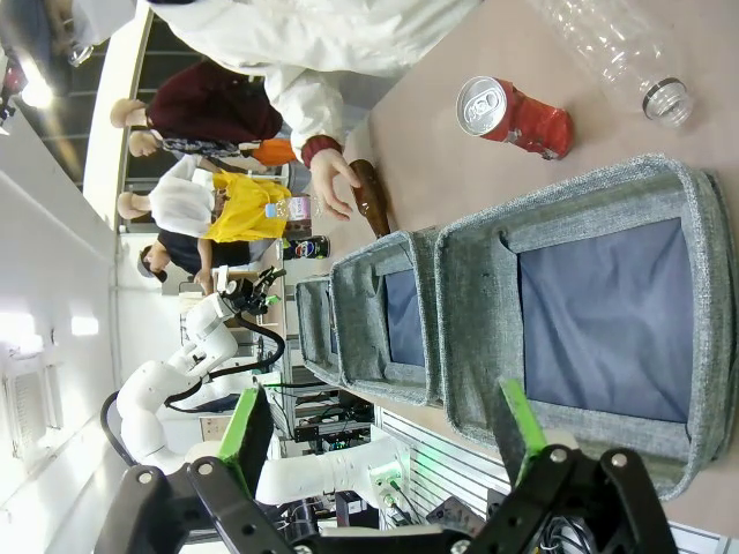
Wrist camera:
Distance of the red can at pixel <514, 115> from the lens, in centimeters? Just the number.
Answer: 31.2
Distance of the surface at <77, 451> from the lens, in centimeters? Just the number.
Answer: 290.1
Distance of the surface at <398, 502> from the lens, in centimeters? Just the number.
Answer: 96.9
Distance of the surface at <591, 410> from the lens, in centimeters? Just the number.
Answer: 33.9
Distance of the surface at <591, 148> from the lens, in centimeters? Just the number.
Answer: 34.2
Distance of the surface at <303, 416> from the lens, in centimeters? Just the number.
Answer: 259.5
